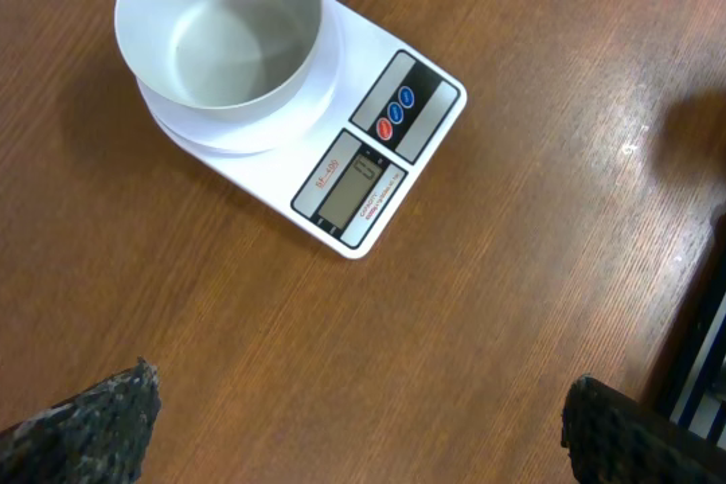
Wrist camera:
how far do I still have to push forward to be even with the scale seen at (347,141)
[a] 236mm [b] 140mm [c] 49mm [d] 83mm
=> a
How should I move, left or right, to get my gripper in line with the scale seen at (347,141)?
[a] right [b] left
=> b
